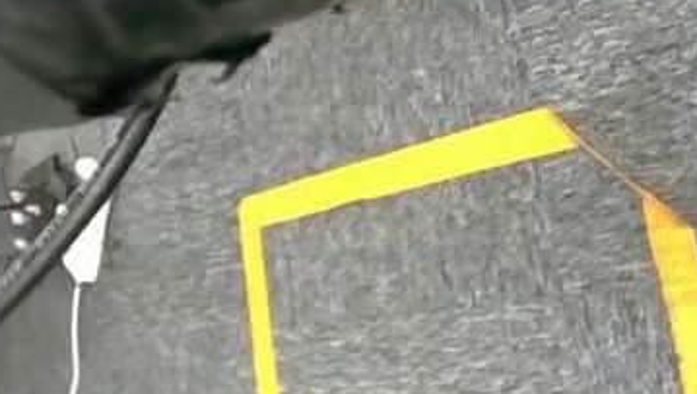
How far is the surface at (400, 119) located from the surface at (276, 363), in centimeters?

approx 24.2 cm

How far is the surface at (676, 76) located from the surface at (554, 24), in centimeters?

approx 8.9 cm

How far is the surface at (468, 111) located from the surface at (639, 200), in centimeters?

approx 14.0 cm

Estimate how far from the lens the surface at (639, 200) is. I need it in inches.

16.0 in from the camera.

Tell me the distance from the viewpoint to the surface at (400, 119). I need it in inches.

Roughly 22.3 in.

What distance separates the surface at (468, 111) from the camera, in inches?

About 20.2 in.

